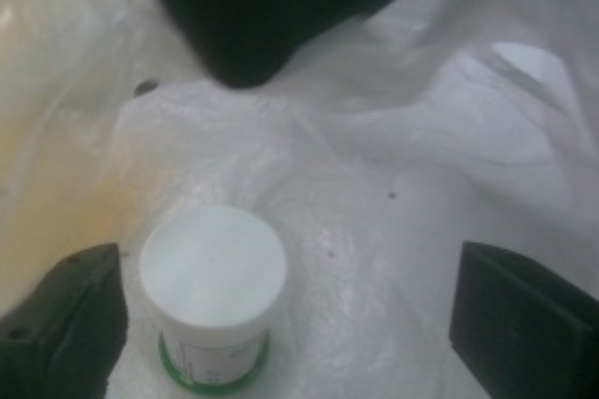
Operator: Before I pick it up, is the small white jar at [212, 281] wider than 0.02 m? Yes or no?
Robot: Yes.
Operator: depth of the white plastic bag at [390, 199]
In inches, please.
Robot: The camera is 8.5 in from the white plastic bag at [390, 199].
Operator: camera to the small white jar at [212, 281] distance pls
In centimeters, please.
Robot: 12.2 cm or so.
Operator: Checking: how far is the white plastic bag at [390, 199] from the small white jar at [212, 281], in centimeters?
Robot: Estimated: 12.3 cm.
